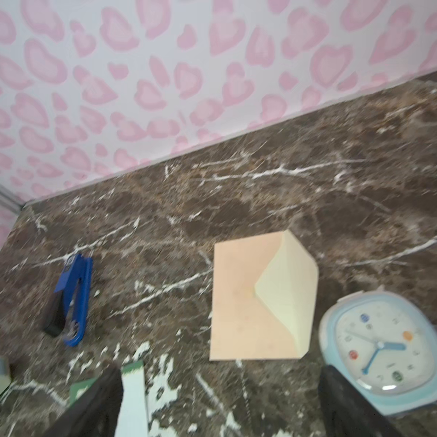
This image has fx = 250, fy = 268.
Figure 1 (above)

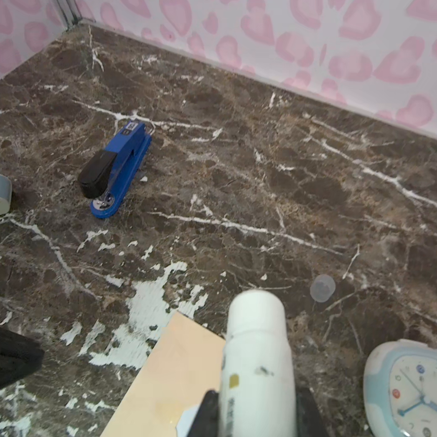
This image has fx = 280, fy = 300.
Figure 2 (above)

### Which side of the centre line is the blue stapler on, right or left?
left

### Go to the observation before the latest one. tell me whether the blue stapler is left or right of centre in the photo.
left

